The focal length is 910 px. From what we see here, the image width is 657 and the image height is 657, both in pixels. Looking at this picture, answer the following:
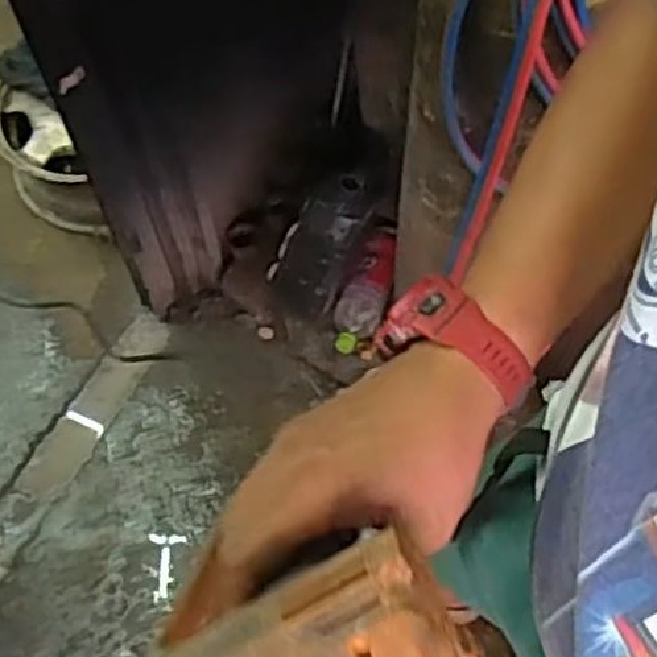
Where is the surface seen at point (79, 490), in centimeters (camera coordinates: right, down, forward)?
(-42.2, 27.4, 153.9)

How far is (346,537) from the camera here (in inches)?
16.19

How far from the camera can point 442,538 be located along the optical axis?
419mm

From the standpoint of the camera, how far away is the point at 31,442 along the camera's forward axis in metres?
1.586

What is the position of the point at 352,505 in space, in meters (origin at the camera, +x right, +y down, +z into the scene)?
(0.011, 0.079, 0.405)

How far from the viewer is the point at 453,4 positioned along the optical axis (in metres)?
0.947

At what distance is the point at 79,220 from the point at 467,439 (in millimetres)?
1466

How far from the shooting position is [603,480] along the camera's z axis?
0.385 m

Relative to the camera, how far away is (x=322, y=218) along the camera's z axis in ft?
4.777

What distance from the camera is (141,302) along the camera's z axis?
1.700 meters

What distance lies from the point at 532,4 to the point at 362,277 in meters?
0.771

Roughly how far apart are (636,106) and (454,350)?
14.3 centimetres

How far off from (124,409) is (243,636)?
1278 mm

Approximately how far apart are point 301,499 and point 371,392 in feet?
0.209

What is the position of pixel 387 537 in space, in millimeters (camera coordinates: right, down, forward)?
(23, 84, 363)

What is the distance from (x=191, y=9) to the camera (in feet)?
4.609

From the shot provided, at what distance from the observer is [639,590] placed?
383 millimetres
